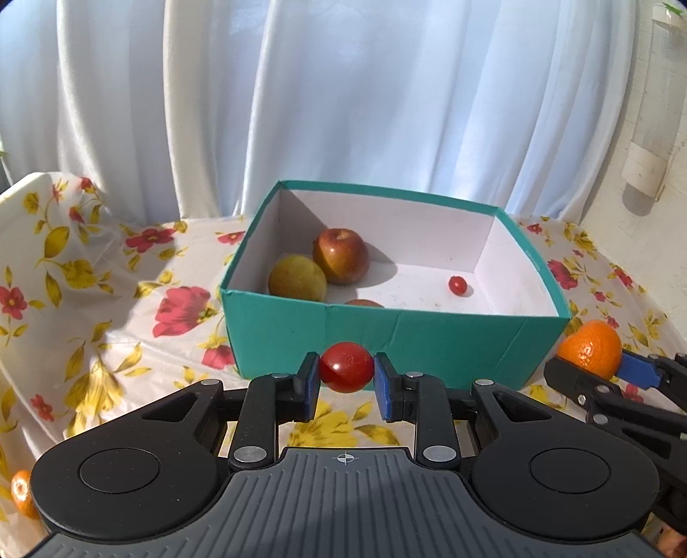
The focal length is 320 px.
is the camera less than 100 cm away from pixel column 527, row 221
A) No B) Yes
B

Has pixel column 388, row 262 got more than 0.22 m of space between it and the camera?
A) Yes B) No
A

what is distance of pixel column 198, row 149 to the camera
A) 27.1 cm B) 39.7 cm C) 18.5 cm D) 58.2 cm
B

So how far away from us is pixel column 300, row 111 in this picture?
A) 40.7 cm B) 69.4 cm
A

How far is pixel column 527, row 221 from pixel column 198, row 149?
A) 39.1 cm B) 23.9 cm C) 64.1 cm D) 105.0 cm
C

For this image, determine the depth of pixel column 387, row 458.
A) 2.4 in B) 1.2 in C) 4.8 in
A

